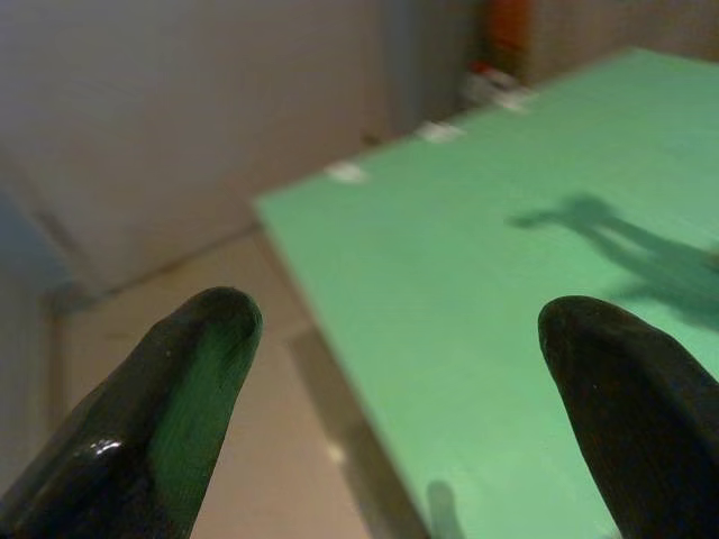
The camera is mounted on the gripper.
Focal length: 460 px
**Distance of the spot at (589,230) relative to the spot at (220,349)?
A. 58.8 centimetres
B. 37.9 centimetres
C. 15.8 centimetres
D. 24.5 centimetres**
B

**In this picture, how far from the camera is the spot at (697,364)?
A. 12.1 centimetres
B. 6.8 centimetres**
B

**The spot at (439,373) — depth?
A. 31.5 centimetres
B. 68.7 centimetres**
A

**Checking: how far is the spot at (481,446) from the spot at (439,373)?
A. 9.2 centimetres
B. 2.3 centimetres
C. 3.7 centimetres
D. 5.8 centimetres**
D

**Answer this for the image: the spot at (220,349) closer to the camera than the spot at (370,353)?
A. No
B. Yes**
B

**Distance of the spot at (589,230) from the lens?
A. 18.7 centimetres
B. 38.8 centimetres
C. 167.5 centimetres
D. 80.7 centimetres**
B

**How far is the spot at (481,446) from where the picture was taken?
A. 18.3 centimetres
B. 12.4 centimetres
C. 8.4 centimetres
D. 27.2 centimetres**
D

